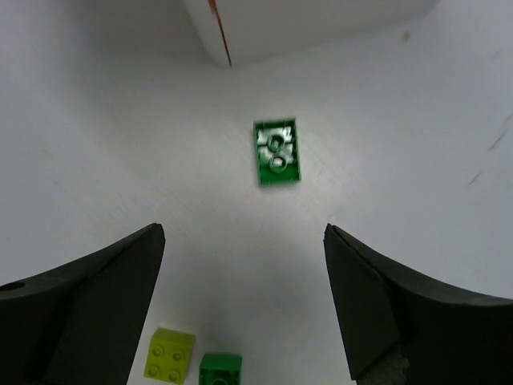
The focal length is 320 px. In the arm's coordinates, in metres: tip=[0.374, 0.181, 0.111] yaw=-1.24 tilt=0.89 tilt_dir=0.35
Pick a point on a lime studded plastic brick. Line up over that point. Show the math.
Lime studded plastic brick: pixel (170, 352)
Spot straight below the gripper: (251, 218)
Error right in the image ≈ -0.060 m
Error up in the image ≈ -0.101 m
Image right, in the arm's axes = (cos(yaw), sin(yaw)) = (cos(-1.24), sin(-1.24)) = (0.325, -0.946)
Image up, in the arm's axes = (-sin(yaw), cos(yaw)) = (0.946, 0.325)
Move = error right * image right + error up * image up = -0.060 * (0.325, -0.946) + (-0.101) * (0.946, 0.325) = (-0.115, 0.024) m
Goal = tip + move = (0.374, 0.181) + (-0.115, 0.024) = (0.259, 0.205) m
Distance to move = sqrt((-0.115)^2 + 0.024^2) = 0.117 m
Lined up before the move (within 0.02 m)? 0.117 >= 0.02, so no
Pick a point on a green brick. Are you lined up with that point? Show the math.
Green brick: pixel (220, 369)
Spot straight below the gripper: (251, 218)
Error right in the image ≈ -0.021 m
Error up in the image ≈ -0.110 m
Image right, in the arm's axes = (cos(yaw), sin(yaw)) = (cos(-1.24), sin(-1.24)) = (0.325, -0.946)
Image up, in the arm's axes = (-sin(yaw), cos(yaw)) = (0.946, 0.325)
Move = error right * image right + error up * image up = -0.021 * (0.325, -0.946) + (-0.110) * (0.946, 0.325) = (-0.111, -0.016) m
Goal = tip + move = (0.374, 0.181) + (-0.111, -0.016) = (0.263, 0.165) m
Distance to move = sqrt((-0.111)^2 + (-0.016)^2) = 0.112 m
Lined up (within 0.02 m)? 0.112 >= 0.02, so no
